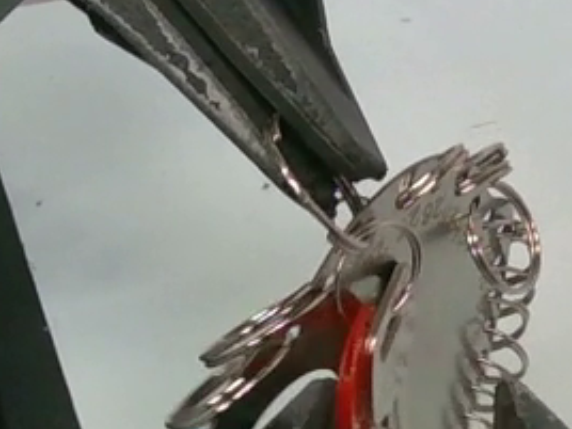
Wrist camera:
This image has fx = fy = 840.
Question: The spot at pixel x=408, y=97 — depth, in inches? Round it.
Answer: Roughly 24 inches.

Question: How far is the spot at pixel x=197, y=284 from where the picture was taken, in inches? Round it.
Answer: 19 inches.

Question: Please tell me the depth of the spot at pixel x=124, y=329 as seen from the camera. Measure in inches. Round it.
Answer: I'd say 18 inches.

Question: Distance between the spot at pixel x=553, y=48 and the spot at pixel x=197, y=284 please
Measure in inches. Round it.
Answer: About 14 inches, straight-line.

